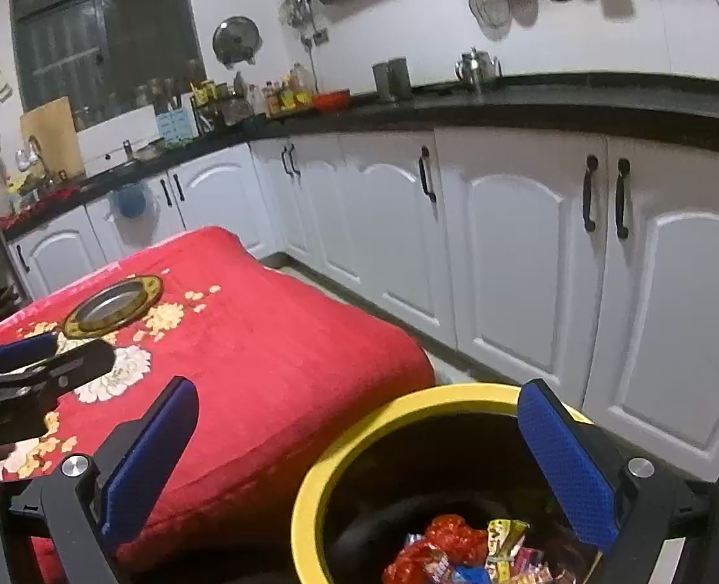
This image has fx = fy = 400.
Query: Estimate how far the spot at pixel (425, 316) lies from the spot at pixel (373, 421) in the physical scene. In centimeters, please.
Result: 79.2
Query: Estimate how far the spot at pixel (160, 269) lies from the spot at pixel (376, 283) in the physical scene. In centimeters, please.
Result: 76.9
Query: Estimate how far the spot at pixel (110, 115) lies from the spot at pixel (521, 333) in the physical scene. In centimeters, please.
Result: 232.8
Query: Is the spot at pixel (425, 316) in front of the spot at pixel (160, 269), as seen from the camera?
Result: No
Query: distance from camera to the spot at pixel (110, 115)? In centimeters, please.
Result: 179.3
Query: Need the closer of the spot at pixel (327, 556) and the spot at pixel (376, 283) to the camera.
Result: spot at pixel (327, 556)
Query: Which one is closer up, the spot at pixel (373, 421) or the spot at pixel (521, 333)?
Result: spot at pixel (373, 421)
